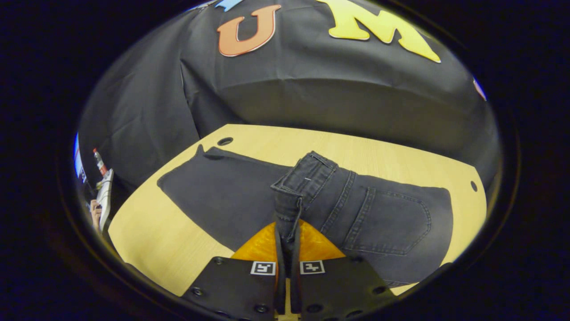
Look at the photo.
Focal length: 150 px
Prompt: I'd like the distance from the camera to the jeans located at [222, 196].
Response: roughly 24.2 cm

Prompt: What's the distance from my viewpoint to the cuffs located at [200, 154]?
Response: roughly 38.4 cm

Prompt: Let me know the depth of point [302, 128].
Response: roughly 49.3 cm

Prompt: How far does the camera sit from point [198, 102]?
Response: roughly 59.4 cm

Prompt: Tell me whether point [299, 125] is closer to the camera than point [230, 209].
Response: no

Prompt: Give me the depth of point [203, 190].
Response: roughly 25.8 cm

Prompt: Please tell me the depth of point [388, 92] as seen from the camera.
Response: roughly 26.9 cm

